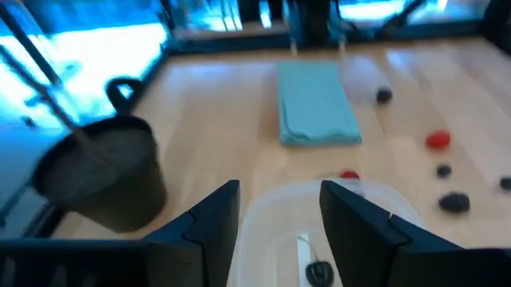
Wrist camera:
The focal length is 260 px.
Cutting the print down the middle and keeping only the right piece, would you still have most of the red cherry at column 439, row 139?
A. no
B. yes
Answer:
B
From which side should air be blown at the red cherry at column 439, row 139 to move it away from the photo's middle, right or left?
A. left
B. right
Answer:
A
